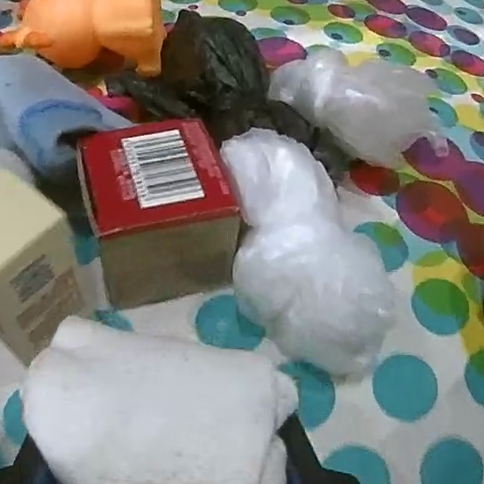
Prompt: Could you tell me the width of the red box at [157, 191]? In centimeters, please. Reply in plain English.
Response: The red box at [157, 191] has a width of 4.3 centimeters.

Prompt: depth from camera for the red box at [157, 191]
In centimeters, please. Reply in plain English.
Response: From the lens, the red box at [157, 191] is about 16.0 centimeters away.

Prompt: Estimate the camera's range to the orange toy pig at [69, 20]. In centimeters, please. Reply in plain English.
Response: From where the picture was taken, the orange toy pig at [69, 20] is about 23.6 centimeters away.

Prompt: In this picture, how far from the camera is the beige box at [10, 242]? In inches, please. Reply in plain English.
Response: The estimated depth of the beige box at [10, 242] from the camera is 5.1 inches.

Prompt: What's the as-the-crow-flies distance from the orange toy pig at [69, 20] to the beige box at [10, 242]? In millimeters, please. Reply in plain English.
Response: The orange toy pig at [69, 20] and the beige box at [10, 242] sit about 157 millimeters from each other.

